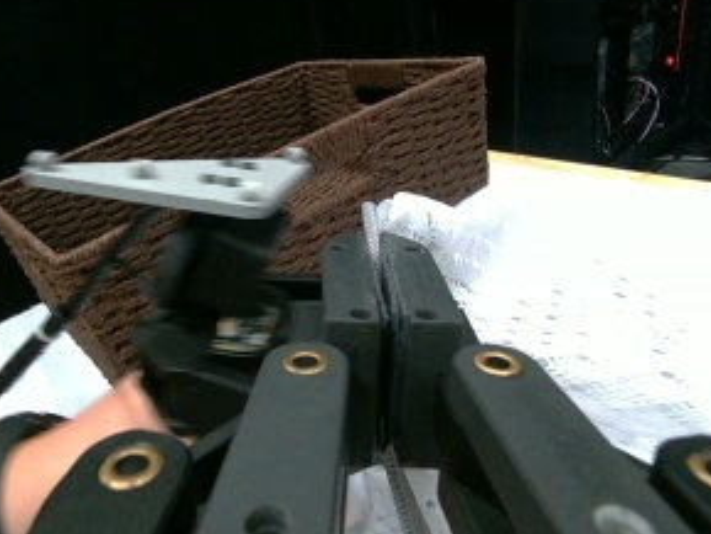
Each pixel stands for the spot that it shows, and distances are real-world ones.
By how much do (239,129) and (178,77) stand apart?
2.206ft

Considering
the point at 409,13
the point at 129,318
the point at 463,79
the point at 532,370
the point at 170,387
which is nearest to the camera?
the point at 532,370

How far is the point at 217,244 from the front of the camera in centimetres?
16.3

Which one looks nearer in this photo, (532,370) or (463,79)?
(532,370)

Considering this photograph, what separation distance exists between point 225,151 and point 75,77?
2.138 ft

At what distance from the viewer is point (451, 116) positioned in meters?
0.453

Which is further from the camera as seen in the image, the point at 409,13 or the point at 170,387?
the point at 409,13

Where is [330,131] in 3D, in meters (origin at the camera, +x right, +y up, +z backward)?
(-0.018, 0.095, -0.373)

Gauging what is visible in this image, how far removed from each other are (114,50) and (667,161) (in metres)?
1.631

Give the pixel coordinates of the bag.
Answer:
(603, 296)

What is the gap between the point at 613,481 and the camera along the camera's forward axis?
5.3 centimetres

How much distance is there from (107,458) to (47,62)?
3.866ft

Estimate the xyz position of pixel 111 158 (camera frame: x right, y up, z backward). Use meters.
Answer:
(-0.245, 0.109, -0.522)

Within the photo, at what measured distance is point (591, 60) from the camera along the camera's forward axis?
148.9 cm

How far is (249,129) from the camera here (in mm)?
613

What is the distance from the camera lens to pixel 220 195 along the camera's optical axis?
0.156 metres

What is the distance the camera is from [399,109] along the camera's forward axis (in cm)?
41.1

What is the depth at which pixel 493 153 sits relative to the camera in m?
0.576
